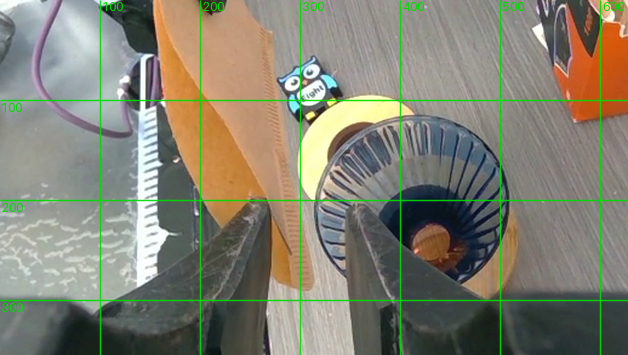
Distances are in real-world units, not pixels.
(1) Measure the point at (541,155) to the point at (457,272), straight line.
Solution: Roughly 21.0cm.
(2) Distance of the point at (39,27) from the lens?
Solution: Roughly 77.0cm.
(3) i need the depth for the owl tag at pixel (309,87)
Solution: Roughly 52.9cm.
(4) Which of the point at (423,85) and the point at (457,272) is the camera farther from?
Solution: The point at (423,85).
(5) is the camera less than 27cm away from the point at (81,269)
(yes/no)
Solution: No.
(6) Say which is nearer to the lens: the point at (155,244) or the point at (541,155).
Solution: The point at (541,155).
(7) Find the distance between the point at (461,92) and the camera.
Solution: Roughly 48.9cm.
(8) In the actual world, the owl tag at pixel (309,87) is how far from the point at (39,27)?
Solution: Roughly 49.0cm.
